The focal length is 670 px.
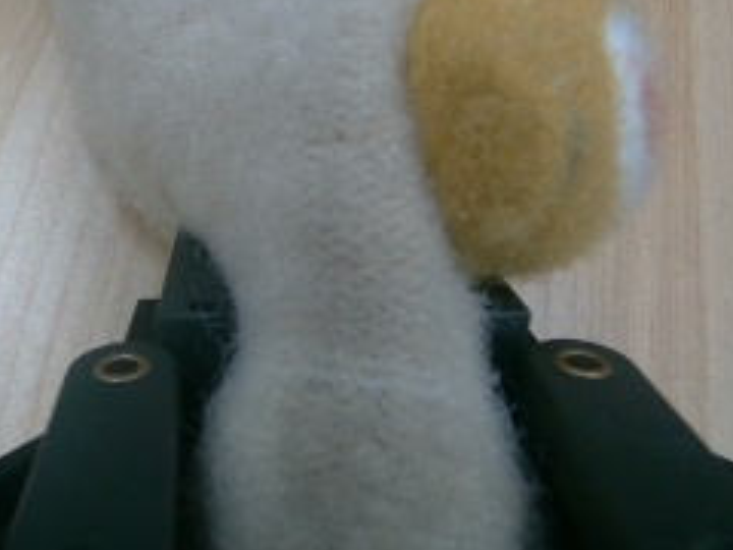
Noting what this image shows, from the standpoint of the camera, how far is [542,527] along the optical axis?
67 mm

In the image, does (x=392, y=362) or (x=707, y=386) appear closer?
(x=392, y=362)

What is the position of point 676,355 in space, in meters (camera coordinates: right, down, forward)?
(0.052, 0.014, 0.120)

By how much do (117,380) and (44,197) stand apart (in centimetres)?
5.6

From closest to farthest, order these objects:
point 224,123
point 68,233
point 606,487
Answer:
point 606,487 < point 224,123 < point 68,233

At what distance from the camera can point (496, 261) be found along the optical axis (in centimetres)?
8.2

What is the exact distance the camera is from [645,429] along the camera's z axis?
6.9 cm

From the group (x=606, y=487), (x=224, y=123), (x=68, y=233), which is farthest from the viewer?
(x=68, y=233)

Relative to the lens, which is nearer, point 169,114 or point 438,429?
point 438,429

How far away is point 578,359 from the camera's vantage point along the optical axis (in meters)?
0.081

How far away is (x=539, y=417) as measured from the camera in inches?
2.91

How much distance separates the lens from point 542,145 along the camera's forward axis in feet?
0.253

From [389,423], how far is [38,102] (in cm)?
9.4

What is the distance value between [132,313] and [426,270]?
0.169ft

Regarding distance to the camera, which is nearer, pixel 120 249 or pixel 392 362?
pixel 392 362

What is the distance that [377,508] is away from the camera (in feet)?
0.211

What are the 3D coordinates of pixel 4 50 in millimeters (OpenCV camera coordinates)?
(-71, -44, 121)

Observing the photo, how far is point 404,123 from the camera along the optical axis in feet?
0.246

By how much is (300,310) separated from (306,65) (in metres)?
0.028

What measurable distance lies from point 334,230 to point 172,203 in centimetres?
3.1

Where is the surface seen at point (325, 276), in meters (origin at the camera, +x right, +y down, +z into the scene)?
(-0.005, 0.000, 0.073)

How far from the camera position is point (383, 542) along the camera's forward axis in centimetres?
6.3

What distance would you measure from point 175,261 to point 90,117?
0.151ft
